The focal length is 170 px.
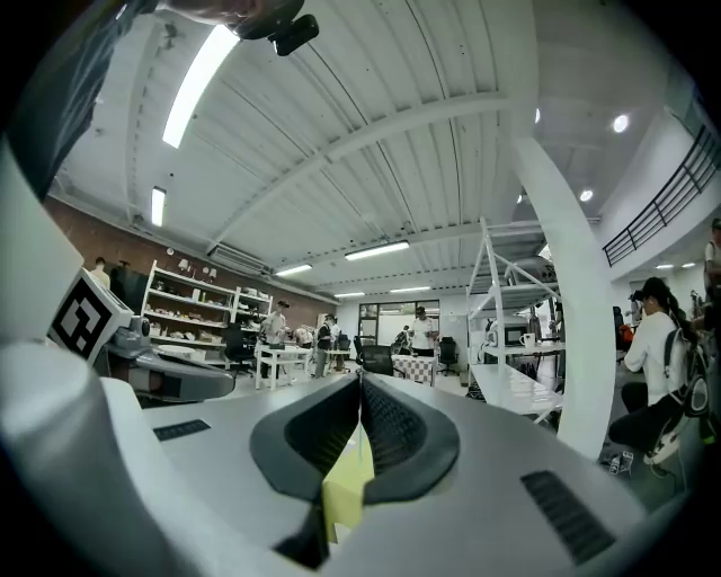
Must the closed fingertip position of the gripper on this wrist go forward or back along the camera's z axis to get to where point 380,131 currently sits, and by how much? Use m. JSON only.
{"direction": "forward", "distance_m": 1.006}

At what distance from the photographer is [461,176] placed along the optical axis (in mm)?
1626

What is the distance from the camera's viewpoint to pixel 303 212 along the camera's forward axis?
2.462 m

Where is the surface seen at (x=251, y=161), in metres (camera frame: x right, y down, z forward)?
(-1.297, -1.504, 1.531)

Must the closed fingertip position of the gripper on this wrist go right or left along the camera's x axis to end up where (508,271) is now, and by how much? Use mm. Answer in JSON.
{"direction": "right", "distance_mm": 1160}

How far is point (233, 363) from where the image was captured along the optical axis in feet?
10.390

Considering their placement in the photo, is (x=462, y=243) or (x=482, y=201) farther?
(x=462, y=243)

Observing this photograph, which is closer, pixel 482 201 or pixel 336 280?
pixel 482 201

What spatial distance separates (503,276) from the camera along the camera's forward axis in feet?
5.668

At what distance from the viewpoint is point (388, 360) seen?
243.5 cm

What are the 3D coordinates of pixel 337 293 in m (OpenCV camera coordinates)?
(-0.805, 0.154, 5.602)

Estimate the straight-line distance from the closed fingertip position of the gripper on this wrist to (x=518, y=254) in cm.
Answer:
187.8

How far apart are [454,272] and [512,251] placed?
3103 millimetres

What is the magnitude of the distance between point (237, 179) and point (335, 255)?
2.286 metres

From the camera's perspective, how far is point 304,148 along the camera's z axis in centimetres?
144.4

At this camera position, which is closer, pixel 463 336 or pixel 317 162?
pixel 317 162

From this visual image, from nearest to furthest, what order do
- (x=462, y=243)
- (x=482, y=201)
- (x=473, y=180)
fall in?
(x=473, y=180) < (x=482, y=201) < (x=462, y=243)

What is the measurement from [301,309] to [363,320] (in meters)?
2.142

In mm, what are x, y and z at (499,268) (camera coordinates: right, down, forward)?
(1538, -225, 1595)

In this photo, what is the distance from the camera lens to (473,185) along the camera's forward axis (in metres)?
1.707

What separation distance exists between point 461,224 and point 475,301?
3299mm

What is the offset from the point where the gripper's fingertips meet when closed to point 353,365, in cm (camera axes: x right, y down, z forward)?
(-26.6, 240.7, 508.1)

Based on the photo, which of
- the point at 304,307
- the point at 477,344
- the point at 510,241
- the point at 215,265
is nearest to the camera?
the point at 510,241

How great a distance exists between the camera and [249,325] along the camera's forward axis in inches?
153.77

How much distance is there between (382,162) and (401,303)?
13.936 feet

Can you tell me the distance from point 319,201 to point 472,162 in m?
1.998

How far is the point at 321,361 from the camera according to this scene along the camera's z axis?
3.674m
